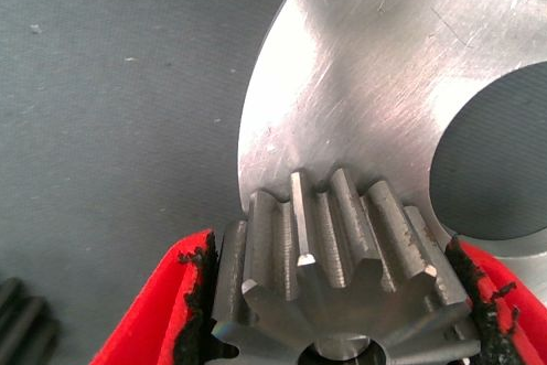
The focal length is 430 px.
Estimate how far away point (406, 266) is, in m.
0.072
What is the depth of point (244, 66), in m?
0.092
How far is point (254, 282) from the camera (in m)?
0.069
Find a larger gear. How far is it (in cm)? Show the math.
Position in the image: (342, 310)
Edge pixels: (217, 289), (462, 289)
Span in pixels = 462 - 217 = 245 px
Actual span ≈ 4.3 cm
Distance from the camera = focal length × actual span / span in pixels = 430 × 4.3 / 245 = 7.5 cm
